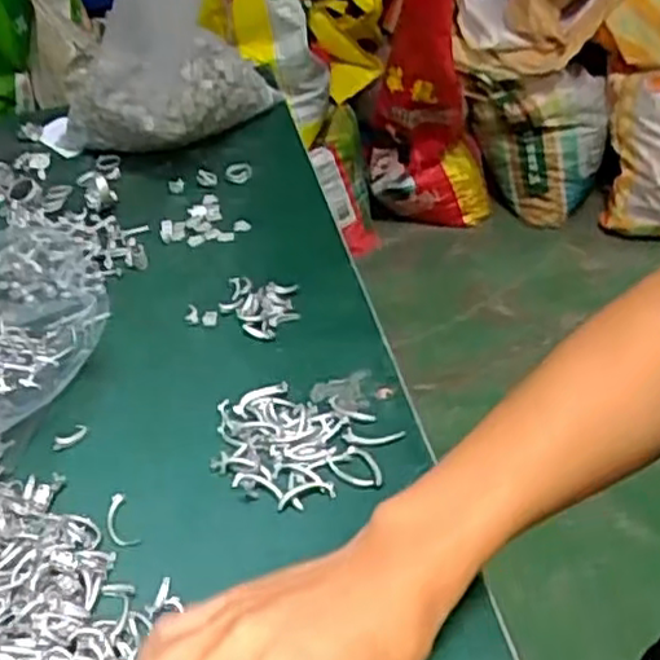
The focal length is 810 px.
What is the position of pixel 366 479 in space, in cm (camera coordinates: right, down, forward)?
(1.8, 7.7, 41.8)

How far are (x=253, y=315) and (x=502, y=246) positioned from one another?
1.403 m

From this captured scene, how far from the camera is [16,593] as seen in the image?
370 mm

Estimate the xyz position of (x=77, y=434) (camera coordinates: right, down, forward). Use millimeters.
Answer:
(-146, 60, 457)

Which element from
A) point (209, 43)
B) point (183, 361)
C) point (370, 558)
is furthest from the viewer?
point (209, 43)

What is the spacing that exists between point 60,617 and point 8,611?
24 millimetres

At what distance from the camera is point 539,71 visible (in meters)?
1.755

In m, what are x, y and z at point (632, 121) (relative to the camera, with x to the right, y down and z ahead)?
(0.606, -0.421, 1.695)

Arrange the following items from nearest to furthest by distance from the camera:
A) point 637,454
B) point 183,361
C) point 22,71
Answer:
point 637,454
point 183,361
point 22,71

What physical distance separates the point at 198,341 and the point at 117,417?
7.5cm

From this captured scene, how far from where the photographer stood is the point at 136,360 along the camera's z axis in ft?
1.660

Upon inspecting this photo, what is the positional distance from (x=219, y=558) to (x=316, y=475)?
0.213 ft

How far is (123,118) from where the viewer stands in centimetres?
64.9

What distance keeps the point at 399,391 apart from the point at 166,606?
178mm

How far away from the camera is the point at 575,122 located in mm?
1832

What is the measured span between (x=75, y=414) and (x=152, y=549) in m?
0.112

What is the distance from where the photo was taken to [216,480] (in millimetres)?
427

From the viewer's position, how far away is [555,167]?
1848 mm

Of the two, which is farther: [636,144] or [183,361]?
[636,144]

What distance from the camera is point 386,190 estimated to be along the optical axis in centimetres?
181.3

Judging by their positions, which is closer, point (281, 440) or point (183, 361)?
point (281, 440)

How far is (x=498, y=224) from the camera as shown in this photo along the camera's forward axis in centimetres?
189.4
